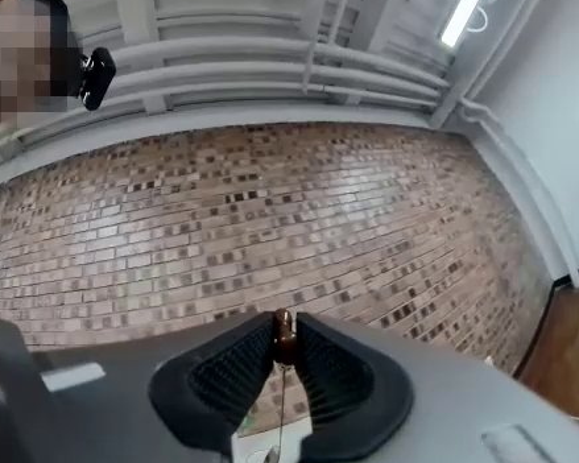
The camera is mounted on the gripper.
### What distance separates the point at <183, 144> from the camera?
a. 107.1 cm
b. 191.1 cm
a.

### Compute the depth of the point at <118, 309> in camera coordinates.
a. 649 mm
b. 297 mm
a.

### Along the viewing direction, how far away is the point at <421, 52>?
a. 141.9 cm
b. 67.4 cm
a.

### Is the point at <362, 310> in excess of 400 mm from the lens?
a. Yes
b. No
a.

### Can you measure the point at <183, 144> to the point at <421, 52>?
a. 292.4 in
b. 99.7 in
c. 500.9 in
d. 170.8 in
b.

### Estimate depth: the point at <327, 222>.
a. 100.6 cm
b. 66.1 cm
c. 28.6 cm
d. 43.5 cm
a.

